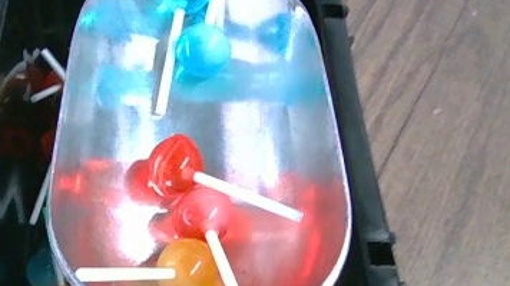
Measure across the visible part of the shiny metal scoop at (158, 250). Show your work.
True size: about 5.5 cm
Edges: (51, 241), (339, 267)
Size in pixels = sqrt((339 - 51)^2 + (267 - 241)^2) = 289 px
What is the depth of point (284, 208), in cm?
11.4
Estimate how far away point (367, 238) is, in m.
0.147
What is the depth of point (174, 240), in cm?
11.2
